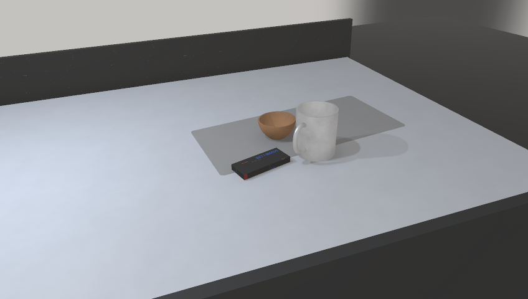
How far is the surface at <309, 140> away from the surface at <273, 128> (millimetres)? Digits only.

115

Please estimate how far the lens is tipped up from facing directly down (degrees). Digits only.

61

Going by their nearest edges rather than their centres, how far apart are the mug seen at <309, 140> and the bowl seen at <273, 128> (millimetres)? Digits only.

33

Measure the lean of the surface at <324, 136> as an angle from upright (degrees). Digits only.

2

